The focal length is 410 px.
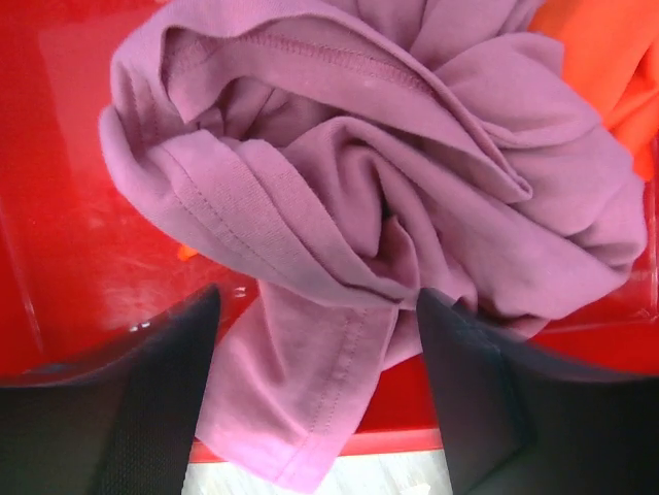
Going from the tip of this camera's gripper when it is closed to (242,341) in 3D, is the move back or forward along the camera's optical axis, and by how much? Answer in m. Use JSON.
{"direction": "forward", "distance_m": 0.038}

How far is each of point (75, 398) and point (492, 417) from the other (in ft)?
0.257

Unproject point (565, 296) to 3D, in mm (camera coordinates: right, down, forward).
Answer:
(97, 19, 166)

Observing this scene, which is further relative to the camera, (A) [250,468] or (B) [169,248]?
(B) [169,248]

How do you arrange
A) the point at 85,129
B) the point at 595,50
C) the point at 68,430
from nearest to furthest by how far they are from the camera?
the point at 68,430 → the point at 595,50 → the point at 85,129

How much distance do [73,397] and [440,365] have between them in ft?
0.311

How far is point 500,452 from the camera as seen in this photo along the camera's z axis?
0.082 metres

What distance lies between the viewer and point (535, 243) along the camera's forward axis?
6.02 inches

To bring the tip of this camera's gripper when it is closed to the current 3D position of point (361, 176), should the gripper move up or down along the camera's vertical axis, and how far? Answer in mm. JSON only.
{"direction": "up", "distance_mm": 43}

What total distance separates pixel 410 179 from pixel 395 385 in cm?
10.9

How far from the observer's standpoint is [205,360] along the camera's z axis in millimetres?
130

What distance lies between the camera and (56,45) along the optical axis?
0.246 metres

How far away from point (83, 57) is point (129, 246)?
0.119 meters

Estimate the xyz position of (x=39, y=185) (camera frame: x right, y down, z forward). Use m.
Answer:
(-0.192, -0.043, 0.263)

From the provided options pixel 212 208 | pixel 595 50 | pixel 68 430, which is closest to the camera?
pixel 68 430

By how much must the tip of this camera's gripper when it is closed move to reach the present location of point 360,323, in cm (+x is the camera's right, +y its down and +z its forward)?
(1.6, 1.3, 2.2)

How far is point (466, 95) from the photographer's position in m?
0.145

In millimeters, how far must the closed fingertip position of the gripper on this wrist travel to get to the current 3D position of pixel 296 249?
31

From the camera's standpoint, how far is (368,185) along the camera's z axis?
0.140m

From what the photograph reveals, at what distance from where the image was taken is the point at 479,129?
137 mm

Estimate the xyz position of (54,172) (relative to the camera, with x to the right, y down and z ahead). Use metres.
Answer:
(-0.180, -0.050, 0.261)

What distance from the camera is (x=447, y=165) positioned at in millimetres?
145

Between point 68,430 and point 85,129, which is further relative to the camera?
point 85,129

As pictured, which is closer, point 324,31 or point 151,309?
point 324,31

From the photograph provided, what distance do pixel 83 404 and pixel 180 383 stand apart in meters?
0.044

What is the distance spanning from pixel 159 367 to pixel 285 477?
124mm

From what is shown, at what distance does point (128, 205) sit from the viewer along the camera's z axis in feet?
0.849
